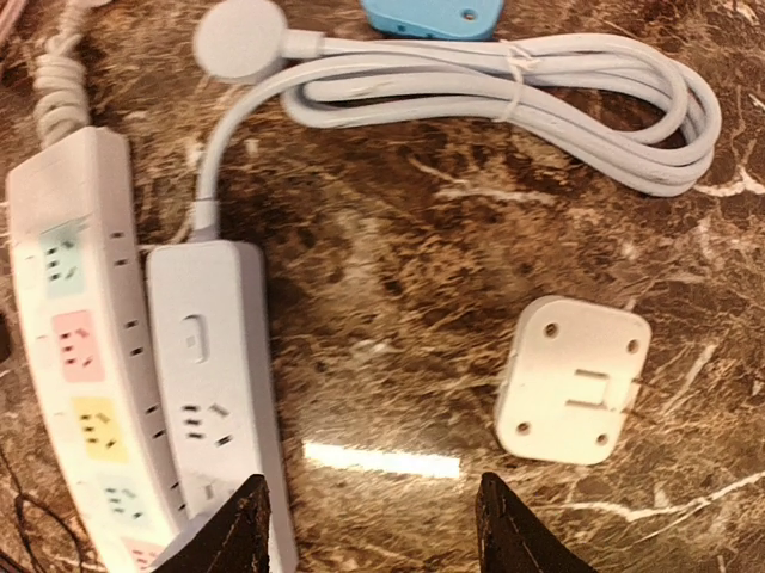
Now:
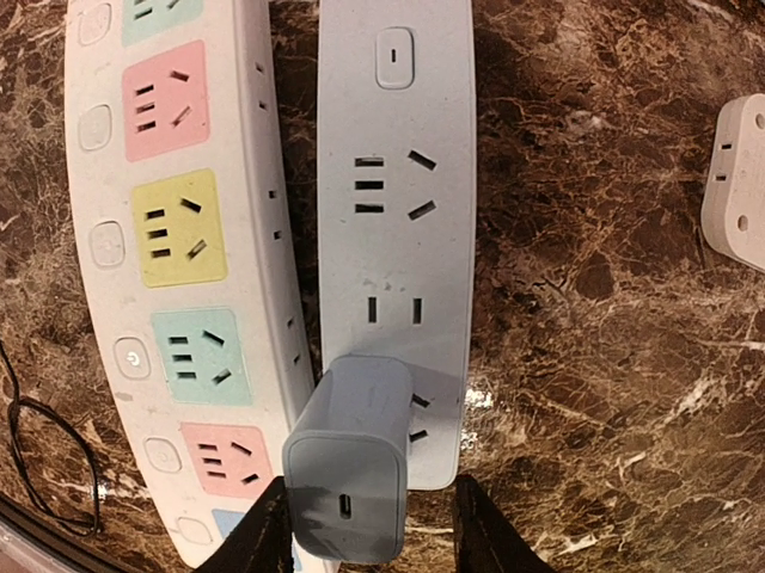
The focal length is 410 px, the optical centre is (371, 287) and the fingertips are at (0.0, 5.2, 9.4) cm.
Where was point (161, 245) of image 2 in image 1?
[92, 436]
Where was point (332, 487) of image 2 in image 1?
out of view
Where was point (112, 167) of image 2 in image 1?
[57, 381]
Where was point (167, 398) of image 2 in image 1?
[110, 520]
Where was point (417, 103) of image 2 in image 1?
[211, 371]
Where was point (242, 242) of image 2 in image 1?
[134, 444]
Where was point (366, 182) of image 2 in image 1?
[191, 420]
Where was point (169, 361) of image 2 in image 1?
[107, 500]
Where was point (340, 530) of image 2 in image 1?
out of view
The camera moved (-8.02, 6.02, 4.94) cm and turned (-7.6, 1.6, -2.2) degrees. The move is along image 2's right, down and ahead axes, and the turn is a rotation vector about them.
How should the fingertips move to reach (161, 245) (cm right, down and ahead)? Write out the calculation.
Same point in image 1: (92, 436)
Lens distortion: too large to triangulate
Depth by eye ≈ 11.8 cm
Right of the camera ≈ -6.6 cm
Down from the camera ≈ -1.3 cm
From the fingertips = (right, down, depth) - fingertips = (-6.6, -1.3, 11.8) - (0.0, 5.2, 9.4) = (-6.6, -6.5, 2.4) cm
Would closing now pinch that exact spot? no
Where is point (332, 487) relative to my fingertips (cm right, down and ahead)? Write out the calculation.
Same point in image 1: out of view, so can't triangulate
Depth by eye ≈ 8.3 cm
Right of the camera ≈ -0.9 cm
Down from the camera ≈ 4.4 cm
From the fingertips = (right, down, depth) - fingertips = (-0.9, 4.4, 8.3) - (0.0, 5.2, 9.4) = (-0.9, -0.8, -1.1) cm
Would closing now pinch that exact spot? maybe
